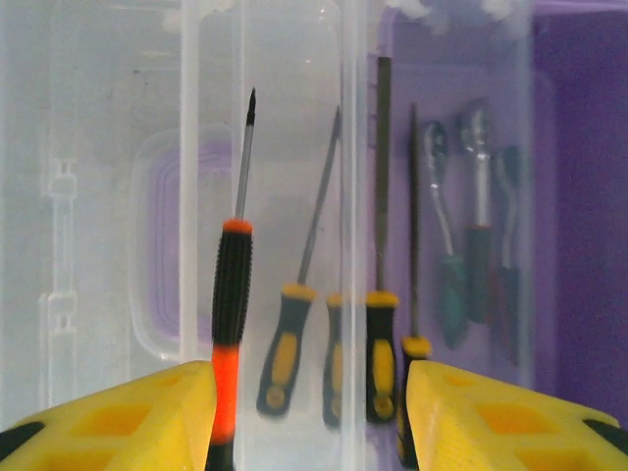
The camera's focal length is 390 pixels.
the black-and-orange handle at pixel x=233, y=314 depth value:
0.14 meters
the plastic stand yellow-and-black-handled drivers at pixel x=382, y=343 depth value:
0.18 meters
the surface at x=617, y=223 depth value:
0.22 meters
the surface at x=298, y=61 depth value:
0.26 meters
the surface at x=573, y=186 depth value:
0.26 meters
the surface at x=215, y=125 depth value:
0.25 meters
